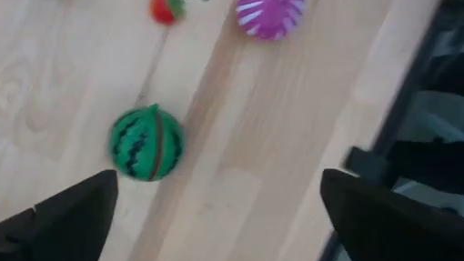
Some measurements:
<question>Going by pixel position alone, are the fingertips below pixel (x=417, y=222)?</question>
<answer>No.</answer>
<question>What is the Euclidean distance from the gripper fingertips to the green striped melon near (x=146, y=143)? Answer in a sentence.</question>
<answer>From the fingertips, the distance to the green striped melon near (x=146, y=143) comes to 12 centimeters.</answer>
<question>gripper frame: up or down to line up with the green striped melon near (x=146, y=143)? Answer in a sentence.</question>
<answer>To aim directly at the green striped melon near (x=146, y=143), the end effector must shift, in its own frame, down.</answer>
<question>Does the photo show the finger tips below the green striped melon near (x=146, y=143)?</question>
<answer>Yes.</answer>
